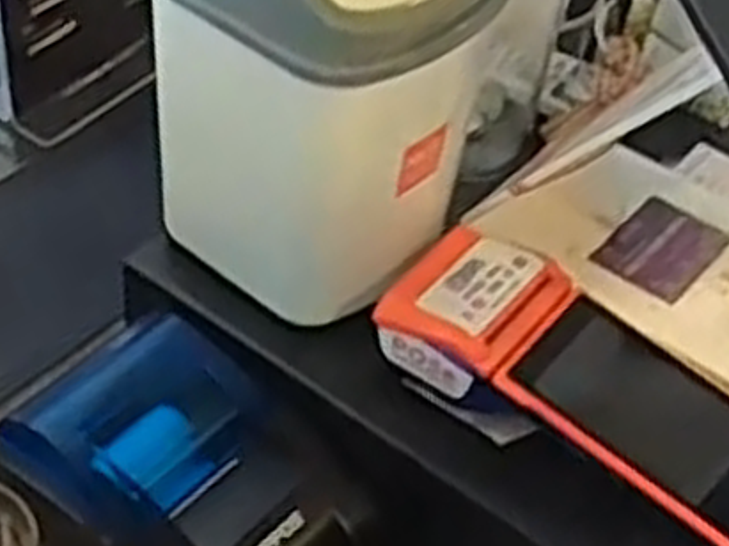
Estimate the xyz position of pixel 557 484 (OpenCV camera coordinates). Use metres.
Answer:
(0.088, 0.098, 0.638)

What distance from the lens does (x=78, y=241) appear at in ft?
2.73

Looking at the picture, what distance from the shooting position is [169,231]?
72.7cm

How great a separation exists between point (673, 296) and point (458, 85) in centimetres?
16.7

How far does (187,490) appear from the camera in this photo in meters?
0.68

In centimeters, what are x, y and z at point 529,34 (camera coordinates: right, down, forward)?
(8.7, -12.8, 76.2)

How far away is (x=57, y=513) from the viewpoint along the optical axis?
0.63m

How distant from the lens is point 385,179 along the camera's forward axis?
2.110 ft

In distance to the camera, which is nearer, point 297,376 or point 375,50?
point 375,50

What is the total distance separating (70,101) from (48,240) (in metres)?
0.15

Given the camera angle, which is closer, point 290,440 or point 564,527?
point 564,527

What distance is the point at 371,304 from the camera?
2.220ft

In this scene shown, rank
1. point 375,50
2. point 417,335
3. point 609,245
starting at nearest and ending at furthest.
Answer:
point 375,50
point 417,335
point 609,245

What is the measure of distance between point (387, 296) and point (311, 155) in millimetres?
77

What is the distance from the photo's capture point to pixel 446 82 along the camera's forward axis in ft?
2.08

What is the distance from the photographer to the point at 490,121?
82.5 centimetres

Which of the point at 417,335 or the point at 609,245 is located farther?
the point at 609,245

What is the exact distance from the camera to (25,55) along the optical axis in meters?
0.92

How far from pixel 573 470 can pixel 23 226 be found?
38.4 cm

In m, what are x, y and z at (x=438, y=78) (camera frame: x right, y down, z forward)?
(0.032, -0.086, 0.627)

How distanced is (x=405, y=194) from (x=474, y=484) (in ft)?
0.46

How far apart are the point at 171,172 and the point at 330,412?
0.15m

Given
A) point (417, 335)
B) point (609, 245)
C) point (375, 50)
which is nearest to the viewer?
point (375, 50)
